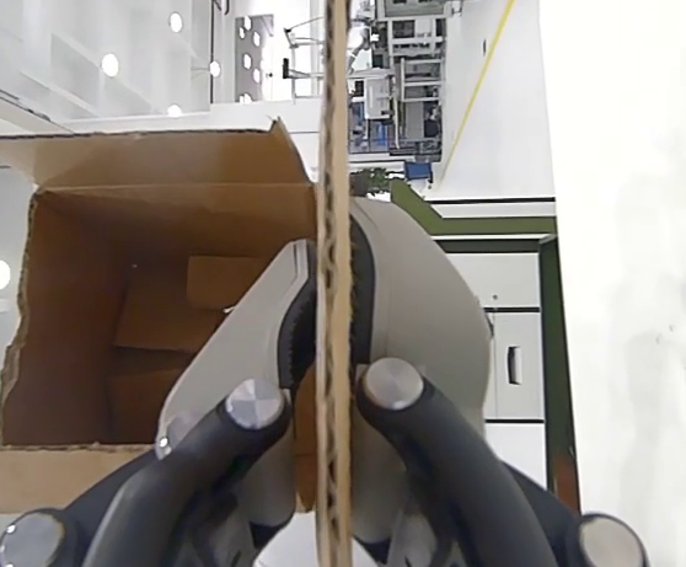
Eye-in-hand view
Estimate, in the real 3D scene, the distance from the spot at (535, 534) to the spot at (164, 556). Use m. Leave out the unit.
0.04
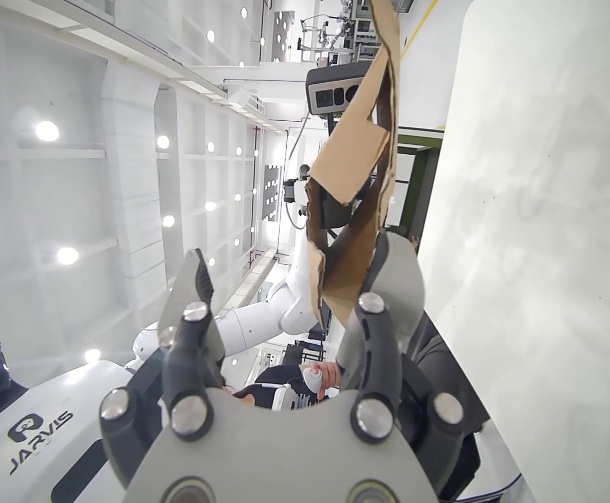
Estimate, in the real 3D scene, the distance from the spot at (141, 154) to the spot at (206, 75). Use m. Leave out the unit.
1.89
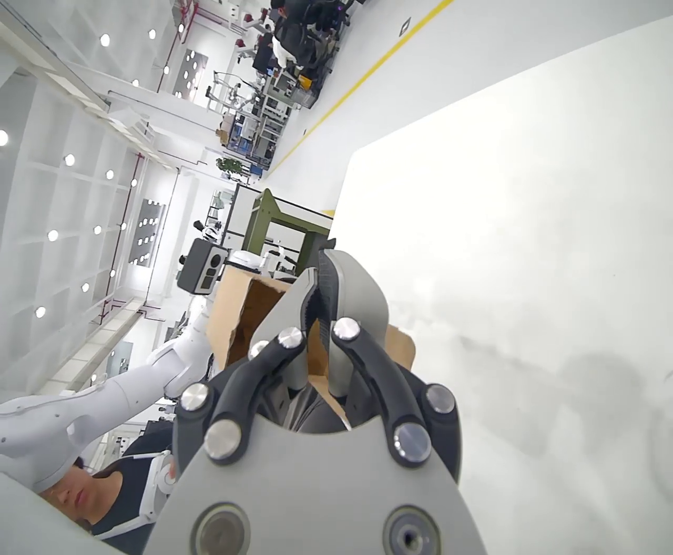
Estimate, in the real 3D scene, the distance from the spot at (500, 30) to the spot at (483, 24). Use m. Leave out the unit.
0.15
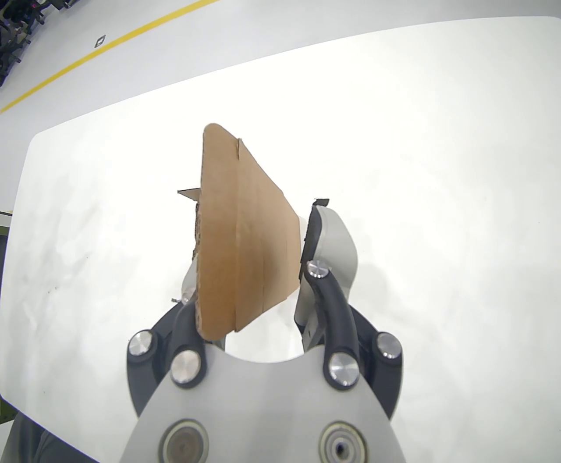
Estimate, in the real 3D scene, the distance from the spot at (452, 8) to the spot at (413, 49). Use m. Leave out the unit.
1.23
